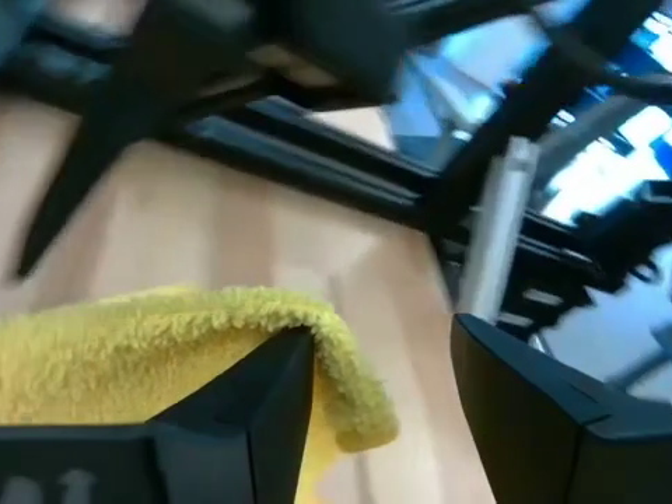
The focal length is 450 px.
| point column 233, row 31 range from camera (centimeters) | 10.3 |
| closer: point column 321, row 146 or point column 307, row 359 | point column 307, row 359 |
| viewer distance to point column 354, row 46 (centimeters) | 11.3 |
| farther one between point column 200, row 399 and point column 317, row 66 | point column 317, row 66 |
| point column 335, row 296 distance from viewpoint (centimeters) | 27.7 |
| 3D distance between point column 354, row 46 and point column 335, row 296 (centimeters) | 18.2 |
